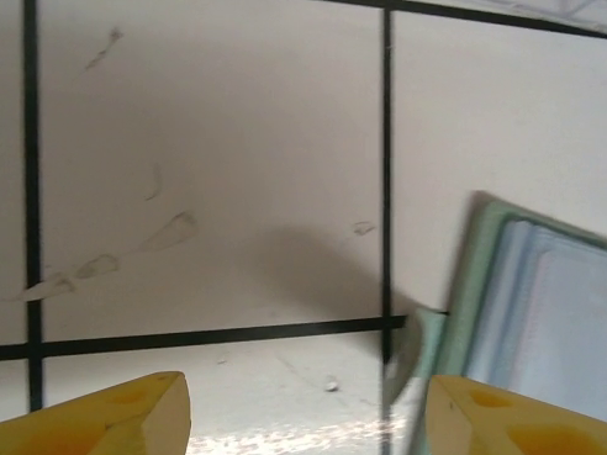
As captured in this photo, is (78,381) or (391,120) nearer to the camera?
(78,381)

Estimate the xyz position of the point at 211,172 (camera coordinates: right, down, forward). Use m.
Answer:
(-0.026, -0.016, 0.136)

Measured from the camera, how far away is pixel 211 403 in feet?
0.455

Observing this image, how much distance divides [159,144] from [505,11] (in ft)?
0.403

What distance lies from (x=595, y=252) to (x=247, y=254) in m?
0.126

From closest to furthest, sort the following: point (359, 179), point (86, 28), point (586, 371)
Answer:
point (86, 28), point (359, 179), point (586, 371)

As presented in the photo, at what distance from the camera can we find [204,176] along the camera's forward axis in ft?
0.445

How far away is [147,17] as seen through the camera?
0.129m

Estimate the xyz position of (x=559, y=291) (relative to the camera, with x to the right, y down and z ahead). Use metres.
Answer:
(0.089, 0.022, 0.169)

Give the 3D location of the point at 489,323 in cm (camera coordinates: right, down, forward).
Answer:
(6.1, 3.1, 16.0)

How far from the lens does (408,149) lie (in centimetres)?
15.4

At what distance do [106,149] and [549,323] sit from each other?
152mm

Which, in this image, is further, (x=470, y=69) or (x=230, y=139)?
(x=470, y=69)

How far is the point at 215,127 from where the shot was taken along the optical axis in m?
0.136

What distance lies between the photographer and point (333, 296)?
0.148m

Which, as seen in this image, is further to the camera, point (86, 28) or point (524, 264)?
point (524, 264)

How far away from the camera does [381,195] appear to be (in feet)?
0.499

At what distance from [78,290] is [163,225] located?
2.7 centimetres

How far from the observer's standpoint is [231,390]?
14.0 centimetres

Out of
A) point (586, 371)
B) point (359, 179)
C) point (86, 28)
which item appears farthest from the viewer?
point (586, 371)

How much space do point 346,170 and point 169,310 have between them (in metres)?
0.065

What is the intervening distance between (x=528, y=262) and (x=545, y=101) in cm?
5.7

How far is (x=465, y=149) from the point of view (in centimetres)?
16.1
